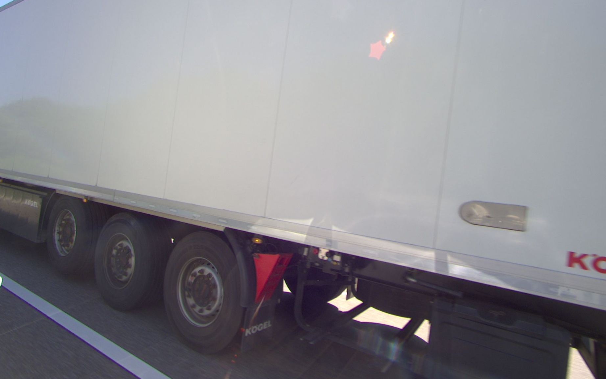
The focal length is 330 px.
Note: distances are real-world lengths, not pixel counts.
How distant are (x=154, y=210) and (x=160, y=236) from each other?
1.27 feet

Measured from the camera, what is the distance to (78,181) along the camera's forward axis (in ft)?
12.6

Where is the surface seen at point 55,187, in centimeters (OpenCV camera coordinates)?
(-324, -3, 429)

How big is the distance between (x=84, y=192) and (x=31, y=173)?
59.8 inches

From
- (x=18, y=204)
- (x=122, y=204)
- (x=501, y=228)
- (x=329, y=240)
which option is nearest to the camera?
(x=501, y=228)

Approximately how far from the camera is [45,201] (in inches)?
176

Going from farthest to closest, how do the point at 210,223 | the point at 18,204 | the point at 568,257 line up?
the point at 18,204, the point at 210,223, the point at 568,257

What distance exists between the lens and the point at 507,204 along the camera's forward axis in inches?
66.7

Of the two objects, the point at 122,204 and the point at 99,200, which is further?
the point at 99,200

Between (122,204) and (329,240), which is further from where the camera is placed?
(122,204)

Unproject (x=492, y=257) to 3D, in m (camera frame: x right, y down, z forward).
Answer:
(1.00, 0.34, 1.70)

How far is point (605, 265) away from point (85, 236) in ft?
15.7

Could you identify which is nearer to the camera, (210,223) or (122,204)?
(210,223)

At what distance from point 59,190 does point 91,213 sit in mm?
649

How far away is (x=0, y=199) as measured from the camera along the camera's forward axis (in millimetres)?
5281

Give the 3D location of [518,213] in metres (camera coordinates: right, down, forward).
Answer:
(1.12, 0.12, 1.67)

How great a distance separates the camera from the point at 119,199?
11.4 feet

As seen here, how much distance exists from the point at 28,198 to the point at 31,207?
0.20 metres

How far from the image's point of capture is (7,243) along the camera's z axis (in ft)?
19.6

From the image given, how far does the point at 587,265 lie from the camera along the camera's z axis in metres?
1.49

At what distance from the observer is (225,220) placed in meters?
2.68

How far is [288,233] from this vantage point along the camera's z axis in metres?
2.38

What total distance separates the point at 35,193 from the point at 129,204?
10.7 ft
